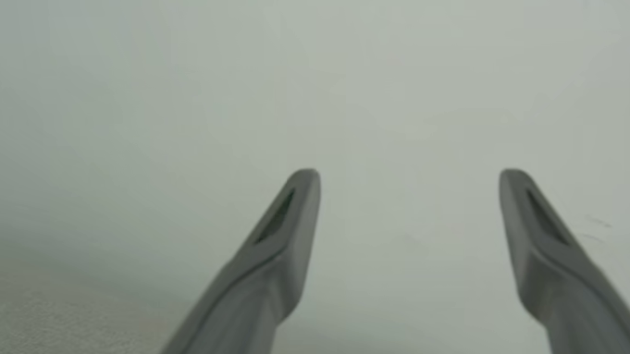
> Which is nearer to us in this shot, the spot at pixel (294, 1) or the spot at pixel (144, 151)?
the spot at pixel (294, 1)
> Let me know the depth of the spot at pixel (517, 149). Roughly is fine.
approximately 48 cm
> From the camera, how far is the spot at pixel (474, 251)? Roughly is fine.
approximately 54 cm
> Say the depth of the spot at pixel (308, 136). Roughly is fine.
approximately 52 cm
